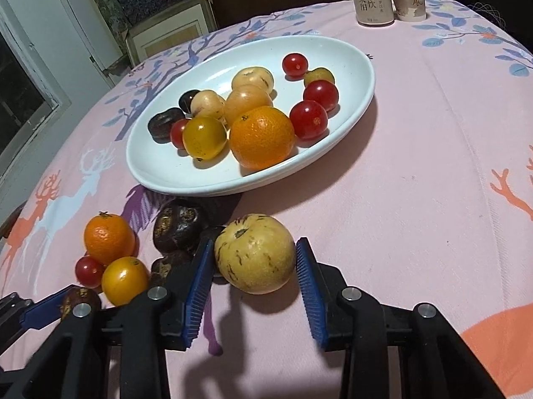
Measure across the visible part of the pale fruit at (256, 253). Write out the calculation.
True span: about 3.6 cm
Edges: (228, 282), (284, 226)
Apparent span = sqrt((284 - 228)^2 + (282 - 226)^2) = 79 px
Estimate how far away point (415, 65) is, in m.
0.232
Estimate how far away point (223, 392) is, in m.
0.106
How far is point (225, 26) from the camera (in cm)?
119.3
